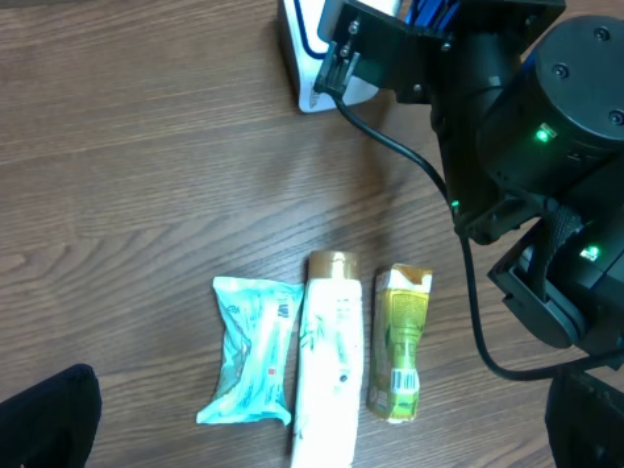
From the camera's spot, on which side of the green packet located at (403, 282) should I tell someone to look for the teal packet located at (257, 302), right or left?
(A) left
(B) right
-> (A) left
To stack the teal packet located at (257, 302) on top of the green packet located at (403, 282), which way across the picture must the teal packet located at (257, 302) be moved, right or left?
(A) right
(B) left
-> (A) right
